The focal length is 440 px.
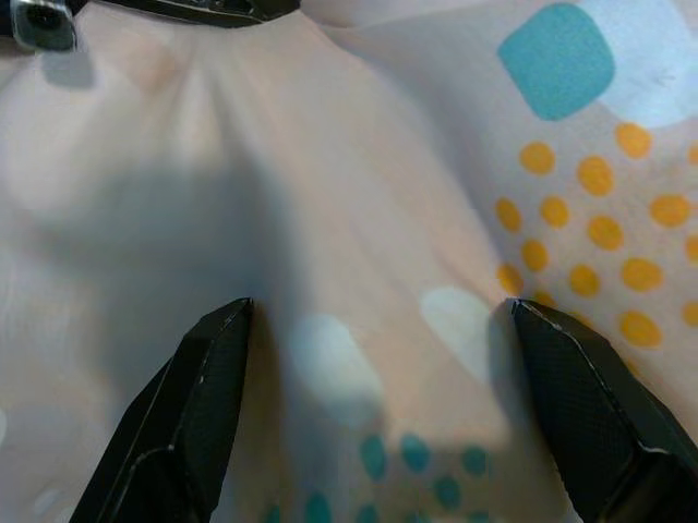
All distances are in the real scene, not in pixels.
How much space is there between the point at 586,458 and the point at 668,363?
2.7 cm

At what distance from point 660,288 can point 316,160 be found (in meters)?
0.078

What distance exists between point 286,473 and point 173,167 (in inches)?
3.06

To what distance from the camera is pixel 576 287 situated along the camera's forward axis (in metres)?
0.094

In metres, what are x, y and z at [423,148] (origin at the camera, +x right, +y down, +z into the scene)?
(0.019, -0.026, 0.108)

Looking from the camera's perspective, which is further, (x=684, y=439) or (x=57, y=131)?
(x=57, y=131)

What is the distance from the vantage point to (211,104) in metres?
0.114

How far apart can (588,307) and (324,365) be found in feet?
0.188

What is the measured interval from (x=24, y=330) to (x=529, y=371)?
114 millimetres

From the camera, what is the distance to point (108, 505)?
6.0 centimetres

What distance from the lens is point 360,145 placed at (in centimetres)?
11.0

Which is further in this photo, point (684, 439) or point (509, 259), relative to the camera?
point (509, 259)

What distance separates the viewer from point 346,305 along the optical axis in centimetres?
9.7

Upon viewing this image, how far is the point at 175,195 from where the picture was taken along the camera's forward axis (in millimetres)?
111

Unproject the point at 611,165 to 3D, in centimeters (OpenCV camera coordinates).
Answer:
(5.3, -1.8, 8.7)

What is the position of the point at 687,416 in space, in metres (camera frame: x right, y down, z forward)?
(0.068, 0.032, 0.088)

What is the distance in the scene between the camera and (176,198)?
0.111m

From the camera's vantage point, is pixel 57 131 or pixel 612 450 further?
pixel 57 131

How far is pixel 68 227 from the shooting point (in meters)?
0.105

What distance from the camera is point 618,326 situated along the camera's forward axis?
9.0 cm

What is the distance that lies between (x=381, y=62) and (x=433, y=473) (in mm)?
97
